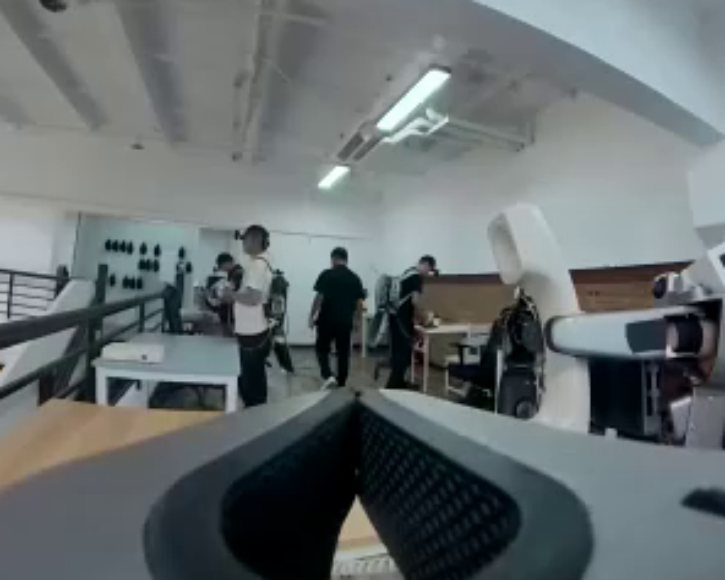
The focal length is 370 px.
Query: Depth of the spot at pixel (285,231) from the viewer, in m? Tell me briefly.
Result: The depth of the spot at pixel (285,231) is 6.270 metres.
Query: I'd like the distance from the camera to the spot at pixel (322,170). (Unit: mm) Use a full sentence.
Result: In this image, the depth of the spot at pixel (322,170) is roughly 6449 millimetres.
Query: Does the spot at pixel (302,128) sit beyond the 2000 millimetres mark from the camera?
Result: yes
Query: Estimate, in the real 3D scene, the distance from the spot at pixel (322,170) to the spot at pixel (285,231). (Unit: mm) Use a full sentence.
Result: As the crow flies, the spot at pixel (322,170) to the spot at pixel (285,231) is 1340 millimetres.
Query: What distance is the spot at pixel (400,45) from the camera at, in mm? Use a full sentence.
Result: In this image, the depth of the spot at pixel (400,45) is roughly 2842 millimetres.
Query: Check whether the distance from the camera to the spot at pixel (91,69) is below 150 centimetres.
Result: no
